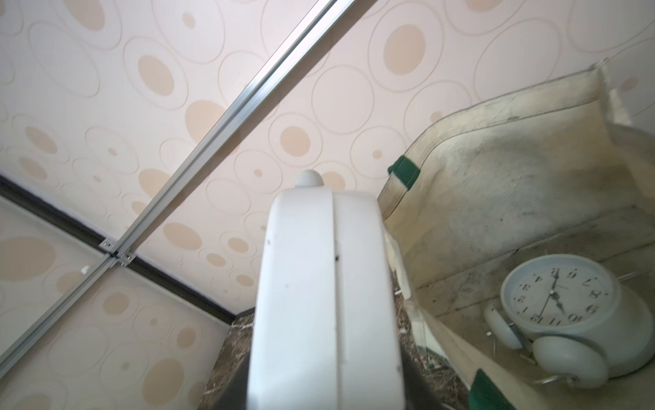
camera to point x=512, y=23 distance pls
Answer: ~30.0 cm
camera to point x=410, y=389 distance pls
Answer: ~6.7 cm
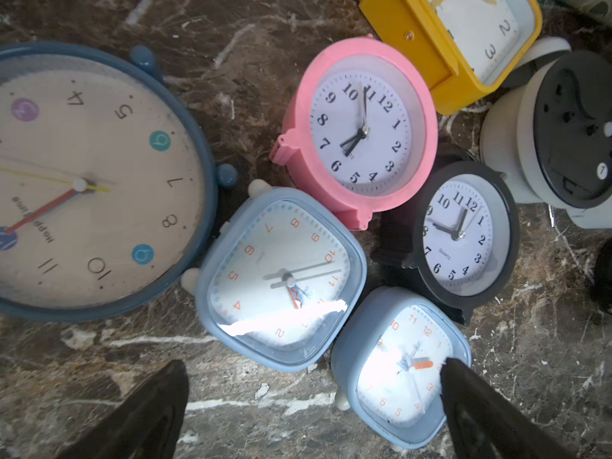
camera to point x=127, y=360 distance pls
Answer: ~16.5 cm
camera to point x=40, y=189 distance pls
Answer: ~12.8 cm
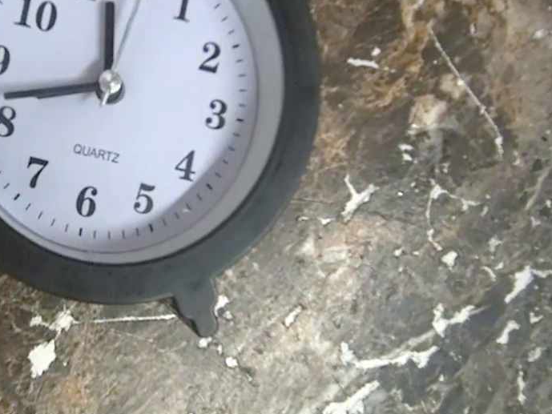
camera to point x=287, y=70 distance pls
Answer: ~14.1 cm
camera to point x=263, y=219 distance pls
Answer: ~14.1 cm
